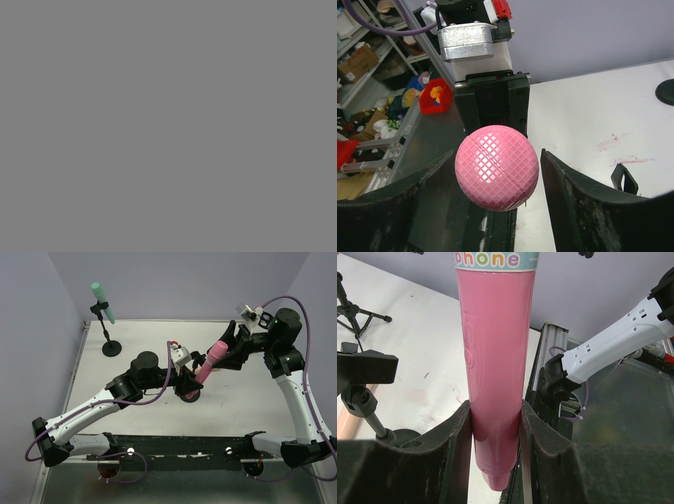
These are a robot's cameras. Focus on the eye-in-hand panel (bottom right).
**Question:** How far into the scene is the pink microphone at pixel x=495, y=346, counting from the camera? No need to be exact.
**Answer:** 94 millimetres

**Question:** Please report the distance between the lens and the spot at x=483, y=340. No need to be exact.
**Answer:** 93 millimetres

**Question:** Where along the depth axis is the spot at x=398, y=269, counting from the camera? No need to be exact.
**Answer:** 692 millimetres

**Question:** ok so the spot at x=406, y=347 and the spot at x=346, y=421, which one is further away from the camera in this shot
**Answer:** the spot at x=406, y=347

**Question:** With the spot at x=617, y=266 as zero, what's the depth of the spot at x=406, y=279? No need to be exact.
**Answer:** 138 millimetres

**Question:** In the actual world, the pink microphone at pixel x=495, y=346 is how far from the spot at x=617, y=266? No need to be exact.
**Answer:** 609 millimetres

